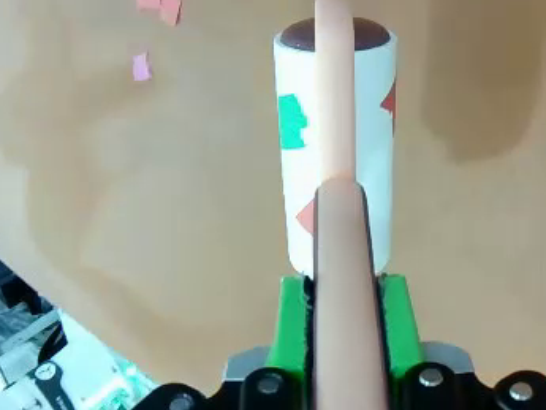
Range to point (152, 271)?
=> Somewhere near 56.9 centimetres.
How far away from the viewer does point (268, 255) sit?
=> Its depth is about 43.8 centimetres.
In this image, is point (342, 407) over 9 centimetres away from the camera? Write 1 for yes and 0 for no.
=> 1
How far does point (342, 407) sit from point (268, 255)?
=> Roughly 32.3 centimetres.
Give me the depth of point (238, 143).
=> Close to 41.3 centimetres.
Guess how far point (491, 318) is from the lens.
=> 32.5 centimetres from the camera.
